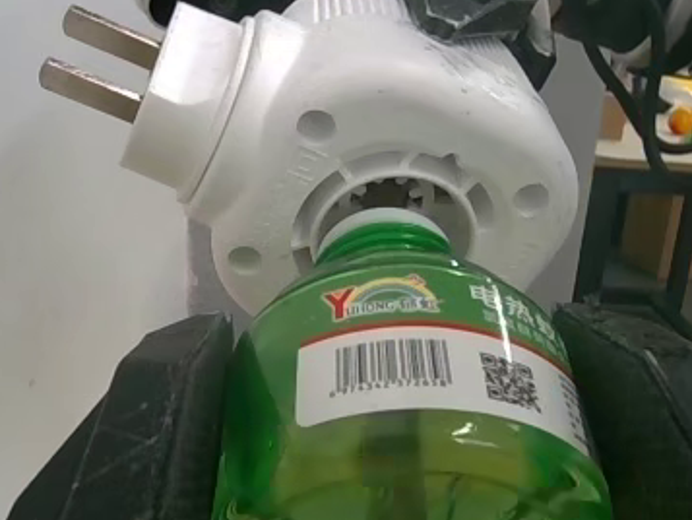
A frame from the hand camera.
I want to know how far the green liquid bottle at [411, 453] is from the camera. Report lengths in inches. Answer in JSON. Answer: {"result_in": 2.6}
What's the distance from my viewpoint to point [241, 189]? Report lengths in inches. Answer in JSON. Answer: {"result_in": 4.6}
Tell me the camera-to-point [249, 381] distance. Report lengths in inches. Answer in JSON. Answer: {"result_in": 3.1}
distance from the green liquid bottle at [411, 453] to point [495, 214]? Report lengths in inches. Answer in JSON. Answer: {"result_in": 2.7}
